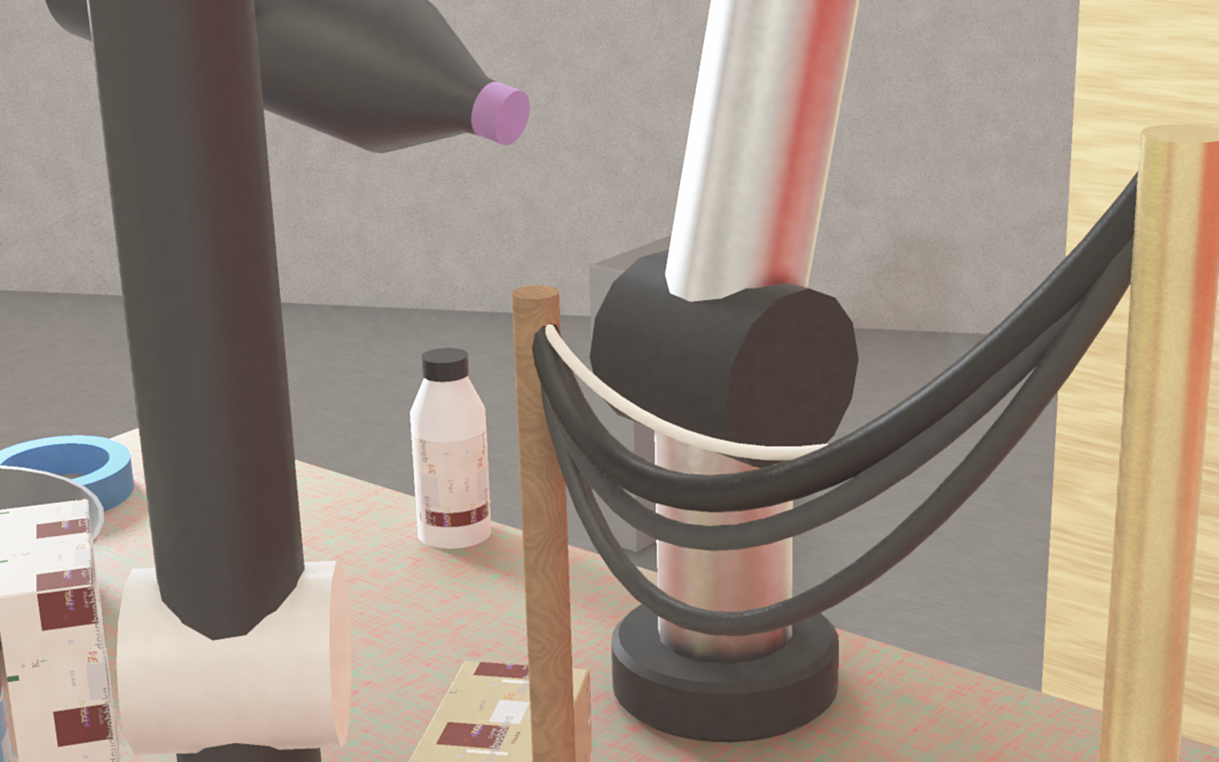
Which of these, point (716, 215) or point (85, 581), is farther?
point (716, 215)

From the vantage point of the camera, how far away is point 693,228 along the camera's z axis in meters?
0.979

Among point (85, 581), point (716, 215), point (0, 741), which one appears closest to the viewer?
point (85, 581)

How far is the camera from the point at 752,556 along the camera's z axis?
101.5 cm

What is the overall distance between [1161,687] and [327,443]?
3.553m

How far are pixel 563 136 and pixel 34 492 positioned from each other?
11.090 feet

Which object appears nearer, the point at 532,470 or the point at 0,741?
the point at 532,470

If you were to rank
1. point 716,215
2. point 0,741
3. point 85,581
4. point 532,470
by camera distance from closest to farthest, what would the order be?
point 532,470, point 85,581, point 0,741, point 716,215

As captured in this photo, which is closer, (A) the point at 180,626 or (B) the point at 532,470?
(B) the point at 532,470

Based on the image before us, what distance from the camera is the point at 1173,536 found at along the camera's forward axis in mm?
473

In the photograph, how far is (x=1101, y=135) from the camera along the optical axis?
87.95 inches

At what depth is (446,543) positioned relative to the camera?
1.264 meters

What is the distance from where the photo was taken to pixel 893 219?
448.2 cm

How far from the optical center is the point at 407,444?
3.950 metres

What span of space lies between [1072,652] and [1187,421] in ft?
6.784

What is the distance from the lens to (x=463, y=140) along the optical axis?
464.9 centimetres

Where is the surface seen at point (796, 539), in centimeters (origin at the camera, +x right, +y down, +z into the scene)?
(33.3, 28.3, 346.1)

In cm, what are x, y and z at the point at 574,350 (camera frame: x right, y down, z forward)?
(-8.0, -7.2, 448.9)

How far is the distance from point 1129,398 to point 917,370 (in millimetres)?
3870

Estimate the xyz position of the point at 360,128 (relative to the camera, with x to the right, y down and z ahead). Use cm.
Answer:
(-13.3, -13.5, 103.7)

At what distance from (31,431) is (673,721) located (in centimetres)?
330.0

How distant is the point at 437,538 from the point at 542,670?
520 mm

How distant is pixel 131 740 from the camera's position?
2.646 ft
